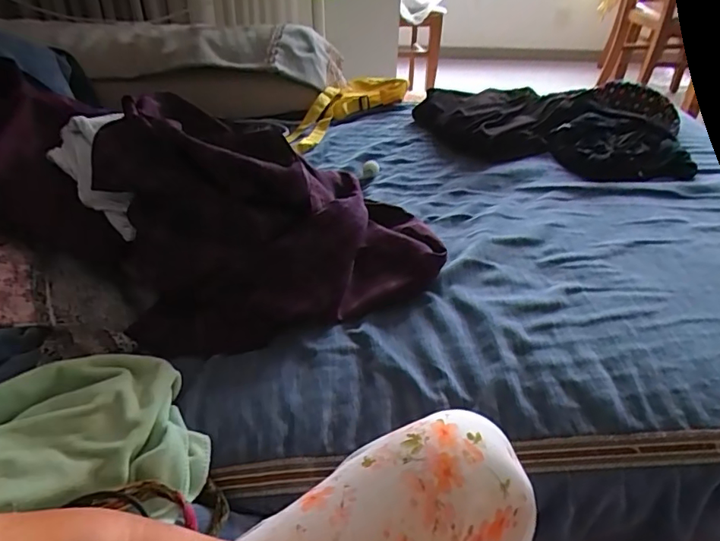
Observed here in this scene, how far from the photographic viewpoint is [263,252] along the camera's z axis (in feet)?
1.81

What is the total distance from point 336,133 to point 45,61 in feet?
1.64

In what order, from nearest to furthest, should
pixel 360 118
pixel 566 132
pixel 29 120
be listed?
pixel 29 120 → pixel 566 132 → pixel 360 118

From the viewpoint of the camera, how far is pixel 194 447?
1.437ft

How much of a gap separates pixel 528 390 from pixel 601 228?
361 mm

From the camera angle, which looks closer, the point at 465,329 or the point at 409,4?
the point at 465,329

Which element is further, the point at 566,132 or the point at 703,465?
the point at 566,132

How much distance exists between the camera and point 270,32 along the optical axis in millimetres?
1135

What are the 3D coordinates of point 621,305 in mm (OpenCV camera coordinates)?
(303, 40, 589)

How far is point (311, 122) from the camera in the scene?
1024 millimetres

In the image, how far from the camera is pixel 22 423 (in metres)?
0.40

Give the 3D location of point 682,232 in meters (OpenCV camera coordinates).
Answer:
(0.464, -0.055, 0.732)

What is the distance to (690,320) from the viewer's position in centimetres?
57.3

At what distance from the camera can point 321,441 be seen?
0.46 meters

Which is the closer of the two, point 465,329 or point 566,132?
point 465,329

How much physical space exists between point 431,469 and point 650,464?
10.10 inches

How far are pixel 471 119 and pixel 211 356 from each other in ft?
2.27

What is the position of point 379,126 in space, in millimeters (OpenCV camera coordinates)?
(39, -289, 1023)

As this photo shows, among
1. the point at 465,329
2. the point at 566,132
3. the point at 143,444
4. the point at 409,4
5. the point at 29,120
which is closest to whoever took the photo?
the point at 143,444

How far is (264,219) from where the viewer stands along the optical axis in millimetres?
552

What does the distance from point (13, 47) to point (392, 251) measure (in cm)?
69.8

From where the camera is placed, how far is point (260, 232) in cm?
55.1

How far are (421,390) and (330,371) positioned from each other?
9.2 centimetres
